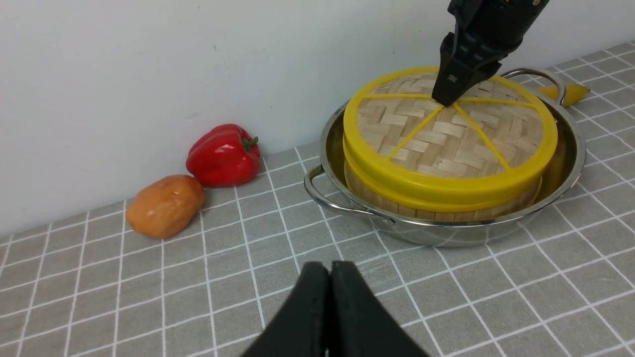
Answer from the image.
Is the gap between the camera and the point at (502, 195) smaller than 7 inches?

no

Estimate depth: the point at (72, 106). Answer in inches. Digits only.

19.9

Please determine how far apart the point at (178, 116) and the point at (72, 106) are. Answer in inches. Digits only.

4.5

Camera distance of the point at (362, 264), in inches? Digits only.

18.0

